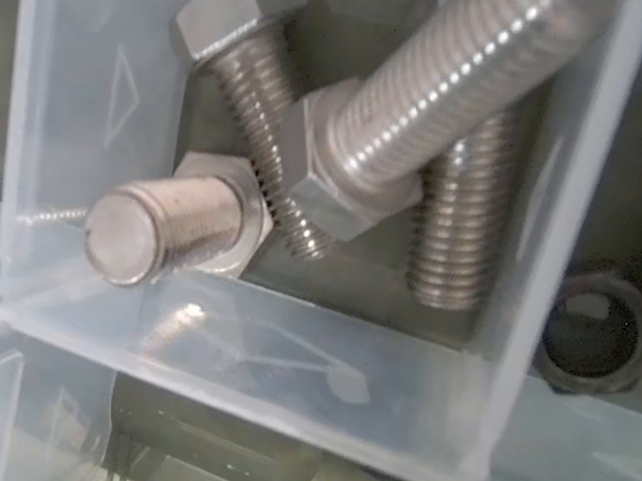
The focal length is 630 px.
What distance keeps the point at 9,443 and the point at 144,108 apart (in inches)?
2.52

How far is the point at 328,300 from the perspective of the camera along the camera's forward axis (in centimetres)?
13.7

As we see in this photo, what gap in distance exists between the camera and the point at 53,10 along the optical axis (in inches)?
3.47

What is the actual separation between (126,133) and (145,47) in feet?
0.050

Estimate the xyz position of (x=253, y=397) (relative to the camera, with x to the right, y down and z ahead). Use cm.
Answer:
(-1.0, 2.1, 8.6)

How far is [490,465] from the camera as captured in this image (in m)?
0.083

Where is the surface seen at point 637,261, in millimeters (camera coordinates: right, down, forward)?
(52, 4, 118)

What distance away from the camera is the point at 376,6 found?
13.0cm

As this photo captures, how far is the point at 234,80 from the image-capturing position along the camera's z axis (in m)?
0.116

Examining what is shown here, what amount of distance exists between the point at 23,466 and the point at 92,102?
0.067m

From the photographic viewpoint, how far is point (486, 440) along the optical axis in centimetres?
8.0

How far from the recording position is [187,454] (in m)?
0.151

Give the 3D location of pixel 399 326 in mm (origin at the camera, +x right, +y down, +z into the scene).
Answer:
(15, 18, 135)

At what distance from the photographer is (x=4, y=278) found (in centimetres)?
9.1

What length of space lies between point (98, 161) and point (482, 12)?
64 mm

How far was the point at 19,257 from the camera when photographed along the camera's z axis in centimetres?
9.2
